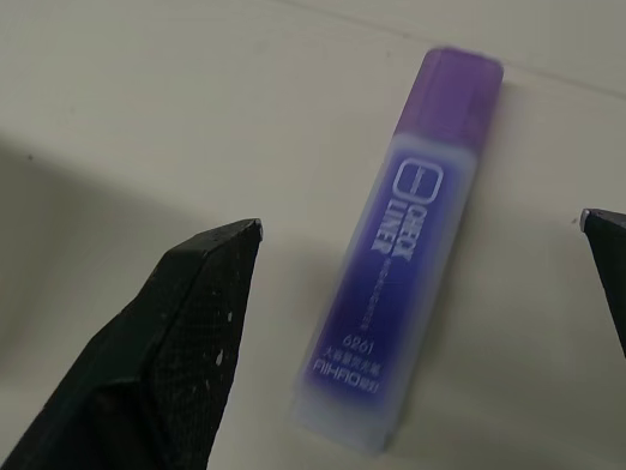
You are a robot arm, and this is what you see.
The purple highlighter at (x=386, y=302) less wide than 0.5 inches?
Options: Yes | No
No
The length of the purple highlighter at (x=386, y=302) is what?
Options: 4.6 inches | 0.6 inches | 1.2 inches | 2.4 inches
4.6 inches
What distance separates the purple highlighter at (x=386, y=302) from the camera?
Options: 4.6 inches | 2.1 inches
4.6 inches
